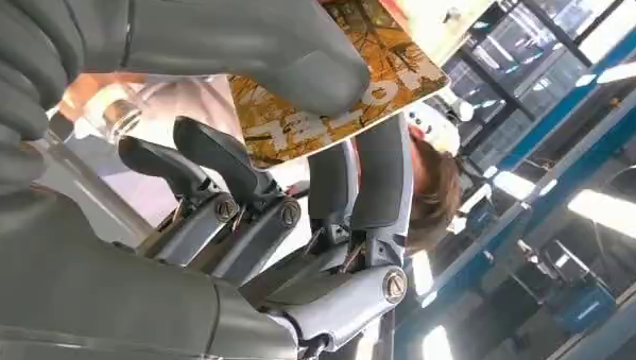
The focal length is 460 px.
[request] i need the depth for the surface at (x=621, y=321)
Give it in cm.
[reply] The camera is 193.4 centimetres from the surface at (x=621, y=321).
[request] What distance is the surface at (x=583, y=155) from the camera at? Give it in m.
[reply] It's roughly 3.473 metres from the lens.
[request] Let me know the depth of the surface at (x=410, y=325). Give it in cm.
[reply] Somewhere near 388.1 centimetres.
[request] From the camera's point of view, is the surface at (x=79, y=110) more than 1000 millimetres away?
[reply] No
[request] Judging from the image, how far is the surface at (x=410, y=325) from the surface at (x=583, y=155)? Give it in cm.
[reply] About 200.3 centimetres apart.
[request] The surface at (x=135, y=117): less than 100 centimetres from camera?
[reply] Yes
